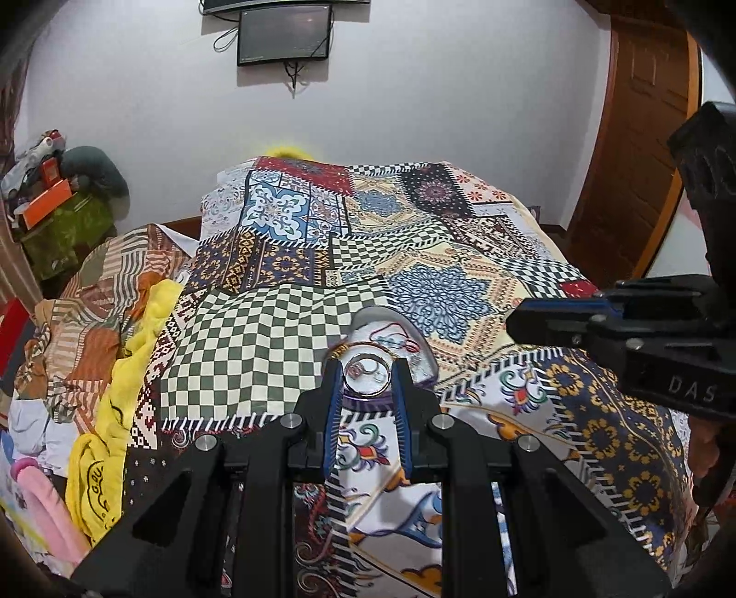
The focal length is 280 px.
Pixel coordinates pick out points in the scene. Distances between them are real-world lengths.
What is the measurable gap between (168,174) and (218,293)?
1.245 m

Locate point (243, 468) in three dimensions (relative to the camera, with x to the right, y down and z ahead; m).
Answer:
(-0.035, 0.048, 0.062)

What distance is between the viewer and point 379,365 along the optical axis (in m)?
0.244

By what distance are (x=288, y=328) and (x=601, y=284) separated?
207.2cm

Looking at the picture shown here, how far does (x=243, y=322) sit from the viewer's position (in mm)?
283

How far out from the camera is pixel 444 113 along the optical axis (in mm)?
1212

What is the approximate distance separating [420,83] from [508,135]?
63.9 centimetres

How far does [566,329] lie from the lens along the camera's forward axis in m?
0.099

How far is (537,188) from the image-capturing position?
1.640 metres

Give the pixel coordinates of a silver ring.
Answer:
(366, 376)

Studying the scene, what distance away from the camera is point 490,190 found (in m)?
0.678

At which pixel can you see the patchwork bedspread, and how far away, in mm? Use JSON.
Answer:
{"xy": [285, 322], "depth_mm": 297}

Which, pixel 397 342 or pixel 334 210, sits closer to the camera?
pixel 397 342

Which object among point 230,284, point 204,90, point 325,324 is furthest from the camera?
point 204,90

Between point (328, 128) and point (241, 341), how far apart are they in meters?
1.241

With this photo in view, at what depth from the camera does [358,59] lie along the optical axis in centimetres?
95.4

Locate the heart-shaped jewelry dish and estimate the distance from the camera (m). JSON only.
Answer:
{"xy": [416, 335], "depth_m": 0.258}

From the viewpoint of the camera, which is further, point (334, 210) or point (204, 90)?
point (204, 90)

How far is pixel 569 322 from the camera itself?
0.325 ft

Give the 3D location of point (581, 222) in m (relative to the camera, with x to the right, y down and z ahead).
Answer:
(1.604, -0.554, 1.637)
